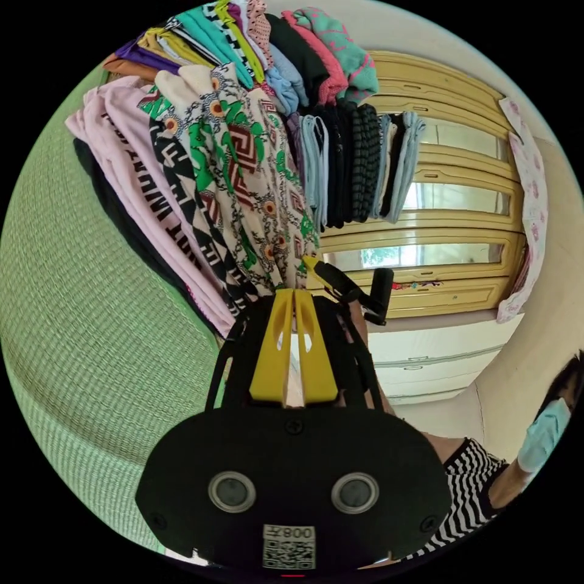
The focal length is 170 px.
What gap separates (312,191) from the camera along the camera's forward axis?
452 millimetres

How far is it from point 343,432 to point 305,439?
0.49 inches

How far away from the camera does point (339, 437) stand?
4.3cm

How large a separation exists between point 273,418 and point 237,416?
0.041 feet

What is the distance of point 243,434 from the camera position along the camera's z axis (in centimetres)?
4.4

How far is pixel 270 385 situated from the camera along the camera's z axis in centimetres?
6.5

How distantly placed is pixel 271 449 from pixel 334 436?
0.067 feet

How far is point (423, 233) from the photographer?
714mm

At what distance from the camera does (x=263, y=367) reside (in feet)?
0.24

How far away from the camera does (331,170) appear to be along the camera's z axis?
402 millimetres

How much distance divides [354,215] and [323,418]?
545 millimetres

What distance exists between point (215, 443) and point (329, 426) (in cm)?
3.8

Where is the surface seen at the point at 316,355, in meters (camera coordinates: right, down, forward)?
(0.010, 0.027, 0.077)

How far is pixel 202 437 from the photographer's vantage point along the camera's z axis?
0.134 ft

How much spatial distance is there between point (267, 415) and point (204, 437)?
0.94 inches

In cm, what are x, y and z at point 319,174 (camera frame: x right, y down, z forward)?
(7.0, -35.3, 41.7)

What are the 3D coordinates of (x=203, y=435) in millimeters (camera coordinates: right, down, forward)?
(-31, 46, 42)

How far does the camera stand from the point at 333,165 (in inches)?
15.49
